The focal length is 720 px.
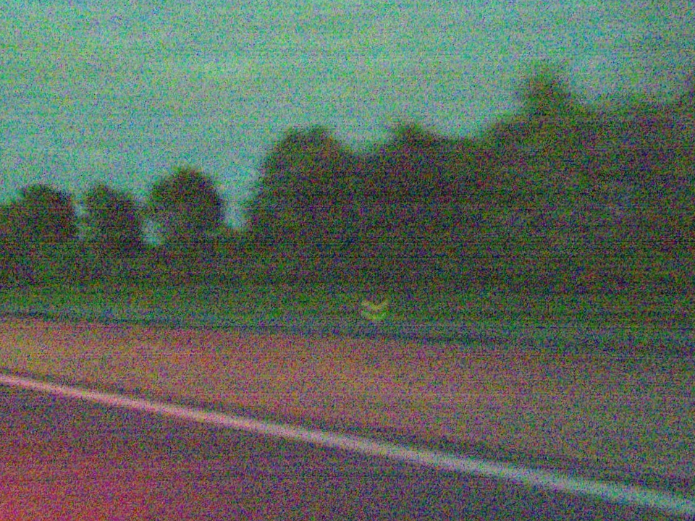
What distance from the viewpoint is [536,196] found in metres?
32.3

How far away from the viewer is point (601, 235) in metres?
29.9

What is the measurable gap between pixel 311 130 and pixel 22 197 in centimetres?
3485

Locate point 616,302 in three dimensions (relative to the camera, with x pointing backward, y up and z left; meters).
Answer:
(-29.41, -1.64, -10.80)

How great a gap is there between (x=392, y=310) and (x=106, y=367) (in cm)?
2634

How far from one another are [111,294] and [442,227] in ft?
94.9

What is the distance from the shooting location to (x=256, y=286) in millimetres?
43349

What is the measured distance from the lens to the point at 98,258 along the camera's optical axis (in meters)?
53.9

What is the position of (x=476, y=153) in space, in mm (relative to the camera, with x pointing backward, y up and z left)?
(-32984, 4712, -5815)

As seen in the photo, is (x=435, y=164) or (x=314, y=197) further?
(x=314, y=197)

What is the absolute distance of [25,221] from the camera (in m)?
61.0

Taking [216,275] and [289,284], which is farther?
[216,275]

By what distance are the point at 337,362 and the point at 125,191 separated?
164 ft

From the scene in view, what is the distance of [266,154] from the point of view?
43652 millimetres

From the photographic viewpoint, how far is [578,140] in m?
33.1

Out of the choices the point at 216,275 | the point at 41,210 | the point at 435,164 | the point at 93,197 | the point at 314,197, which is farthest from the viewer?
the point at 41,210

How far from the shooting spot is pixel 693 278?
27521mm

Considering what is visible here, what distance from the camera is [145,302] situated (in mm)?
48489

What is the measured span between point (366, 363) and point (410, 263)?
1142 inches

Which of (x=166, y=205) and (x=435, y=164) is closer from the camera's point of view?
(x=435, y=164)

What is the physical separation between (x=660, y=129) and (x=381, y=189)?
1245cm

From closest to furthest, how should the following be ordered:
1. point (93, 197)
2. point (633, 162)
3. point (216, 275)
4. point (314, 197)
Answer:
point (633, 162) → point (314, 197) → point (216, 275) → point (93, 197)

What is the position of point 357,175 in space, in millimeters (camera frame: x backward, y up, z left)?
(-36143, 4140, -522)
